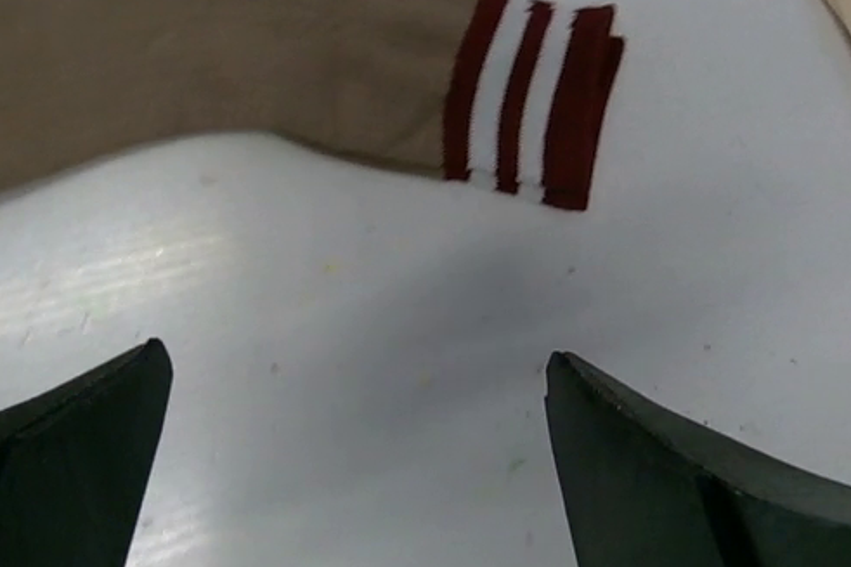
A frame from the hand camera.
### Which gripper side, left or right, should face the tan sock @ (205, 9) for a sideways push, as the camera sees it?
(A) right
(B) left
(B)

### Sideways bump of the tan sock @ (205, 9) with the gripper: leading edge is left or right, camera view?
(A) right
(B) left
(B)

